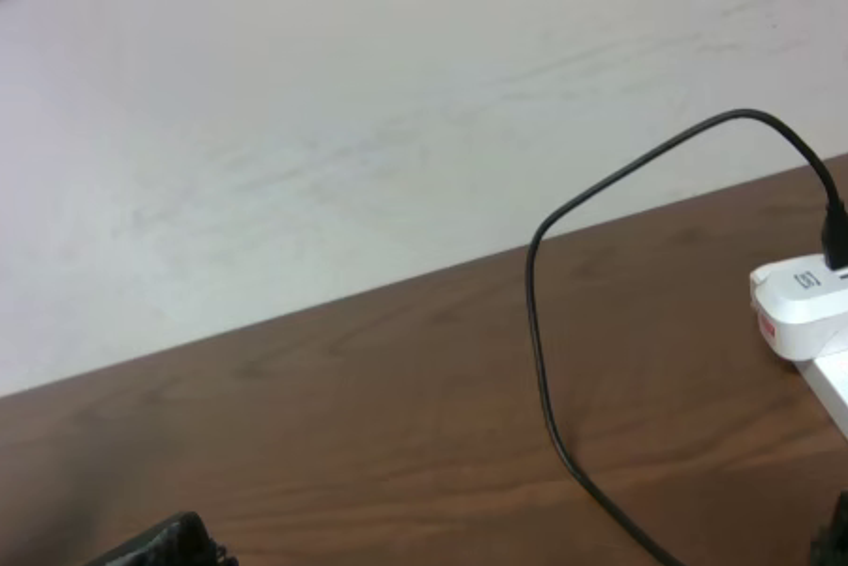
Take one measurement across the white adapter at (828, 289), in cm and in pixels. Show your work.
Real size ≈ 5.1 cm
Opposite edges: (821, 256), (842, 349)
Apparent size = sqrt((842 - 821)^2 + (349 - 256)^2) = 95 px
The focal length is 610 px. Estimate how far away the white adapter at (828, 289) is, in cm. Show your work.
Distance from the camera = focal length * real size / apparent size = 610 * 5.1 / 95 = 32.7 cm
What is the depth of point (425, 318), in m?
0.55
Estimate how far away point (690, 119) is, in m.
0.53
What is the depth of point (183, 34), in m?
0.52
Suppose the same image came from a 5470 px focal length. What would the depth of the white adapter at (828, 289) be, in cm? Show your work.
Distance from the camera = focal length * real size / apparent size = 5470 * 5.1 / 95 = 293.7 cm
